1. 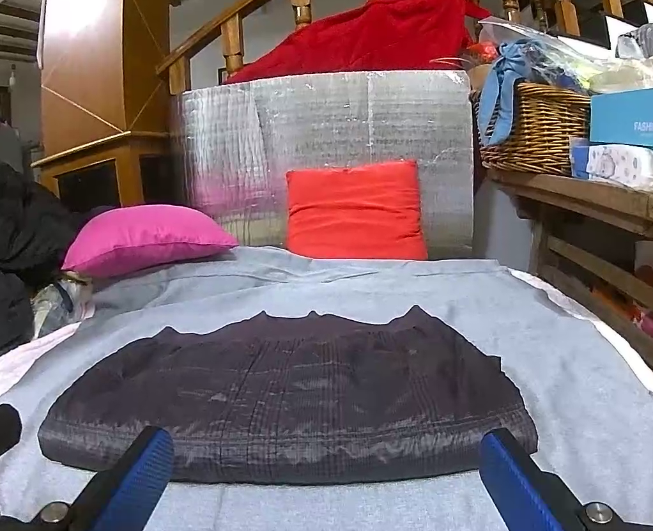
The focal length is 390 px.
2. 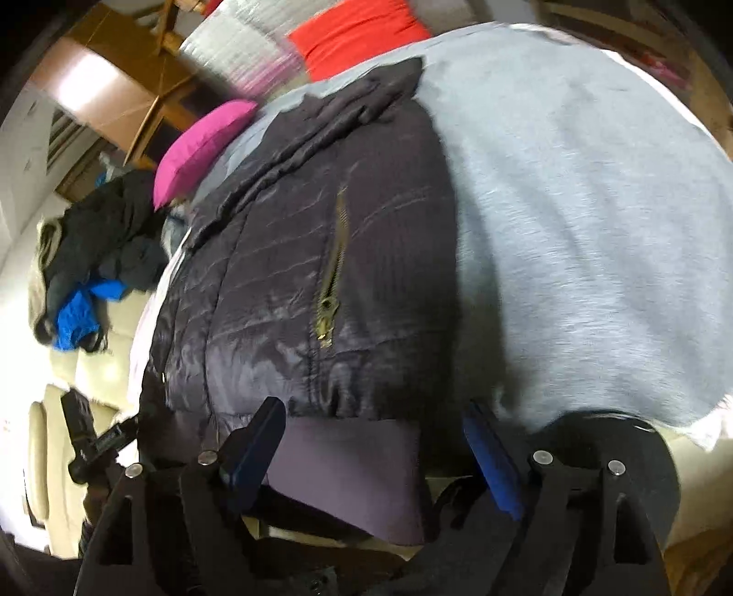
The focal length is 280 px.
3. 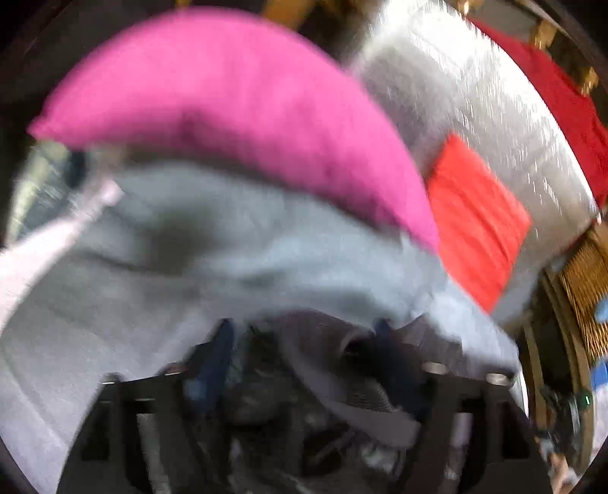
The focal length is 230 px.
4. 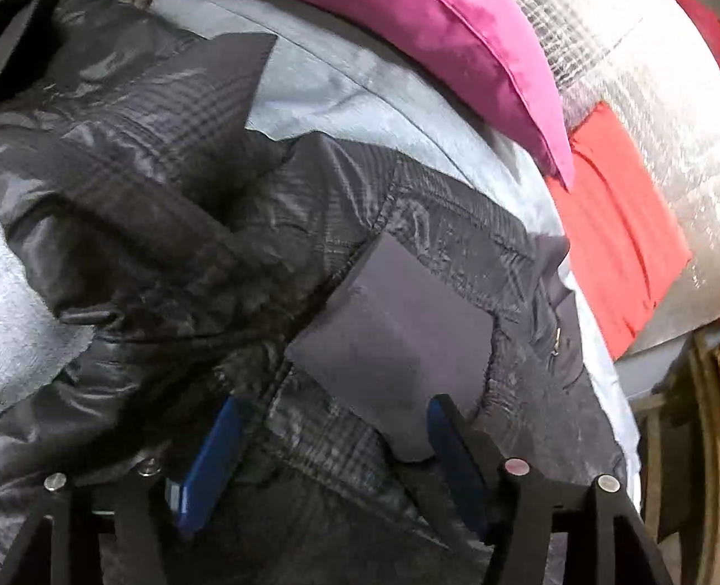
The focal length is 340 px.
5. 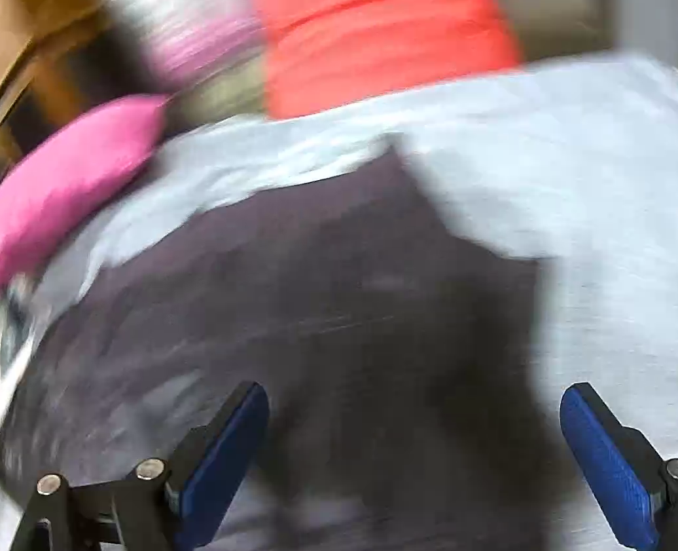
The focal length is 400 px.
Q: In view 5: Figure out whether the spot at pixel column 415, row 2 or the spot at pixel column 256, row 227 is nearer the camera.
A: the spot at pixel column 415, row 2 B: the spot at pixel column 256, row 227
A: B: the spot at pixel column 256, row 227
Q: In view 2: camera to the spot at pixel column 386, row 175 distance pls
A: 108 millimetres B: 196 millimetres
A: B: 196 millimetres
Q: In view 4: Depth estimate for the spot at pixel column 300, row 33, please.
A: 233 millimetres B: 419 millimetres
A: A: 233 millimetres
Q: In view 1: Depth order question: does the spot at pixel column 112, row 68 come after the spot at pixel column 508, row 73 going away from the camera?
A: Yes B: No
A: A: Yes
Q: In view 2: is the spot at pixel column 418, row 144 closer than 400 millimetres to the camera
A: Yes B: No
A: A: Yes
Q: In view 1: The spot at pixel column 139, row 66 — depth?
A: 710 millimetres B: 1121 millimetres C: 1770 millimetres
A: B: 1121 millimetres
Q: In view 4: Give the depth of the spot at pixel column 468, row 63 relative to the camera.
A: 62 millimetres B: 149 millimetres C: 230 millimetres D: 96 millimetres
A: C: 230 millimetres
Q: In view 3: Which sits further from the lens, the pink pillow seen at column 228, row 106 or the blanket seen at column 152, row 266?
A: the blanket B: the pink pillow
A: A: the blanket
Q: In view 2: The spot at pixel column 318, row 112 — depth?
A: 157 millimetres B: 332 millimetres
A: B: 332 millimetres
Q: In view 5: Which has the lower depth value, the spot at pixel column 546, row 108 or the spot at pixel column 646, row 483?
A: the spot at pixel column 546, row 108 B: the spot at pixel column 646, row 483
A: B: the spot at pixel column 646, row 483
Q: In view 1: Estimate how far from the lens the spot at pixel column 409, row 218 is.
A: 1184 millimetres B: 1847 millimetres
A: A: 1184 millimetres
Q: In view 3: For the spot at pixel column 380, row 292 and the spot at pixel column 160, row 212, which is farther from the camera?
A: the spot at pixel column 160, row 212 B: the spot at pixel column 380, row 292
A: B: the spot at pixel column 380, row 292
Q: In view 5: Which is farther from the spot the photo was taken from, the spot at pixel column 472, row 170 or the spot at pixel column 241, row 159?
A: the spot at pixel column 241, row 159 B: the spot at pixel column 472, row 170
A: A: the spot at pixel column 241, row 159
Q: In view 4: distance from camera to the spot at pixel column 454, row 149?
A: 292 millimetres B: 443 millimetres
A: A: 292 millimetres
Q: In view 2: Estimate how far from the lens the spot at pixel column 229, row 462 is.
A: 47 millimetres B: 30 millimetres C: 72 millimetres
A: C: 72 millimetres
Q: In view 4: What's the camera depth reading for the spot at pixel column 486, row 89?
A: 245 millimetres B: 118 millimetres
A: A: 245 millimetres
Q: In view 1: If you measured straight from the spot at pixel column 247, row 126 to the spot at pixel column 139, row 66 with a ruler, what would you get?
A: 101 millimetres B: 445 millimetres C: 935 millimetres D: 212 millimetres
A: B: 445 millimetres
